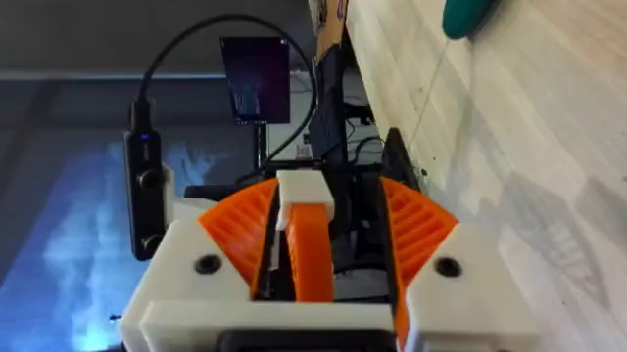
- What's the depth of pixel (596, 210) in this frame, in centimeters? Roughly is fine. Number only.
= 20
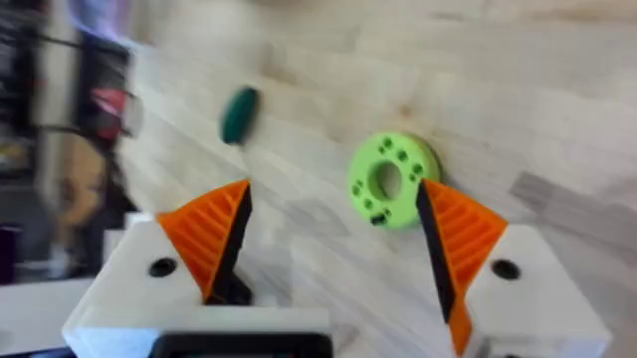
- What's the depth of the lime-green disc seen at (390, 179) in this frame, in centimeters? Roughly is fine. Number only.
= 35
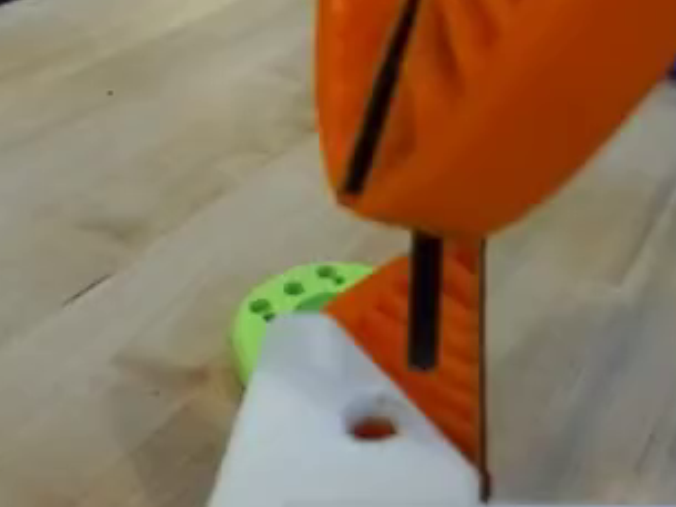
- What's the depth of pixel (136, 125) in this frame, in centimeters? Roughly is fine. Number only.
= 56
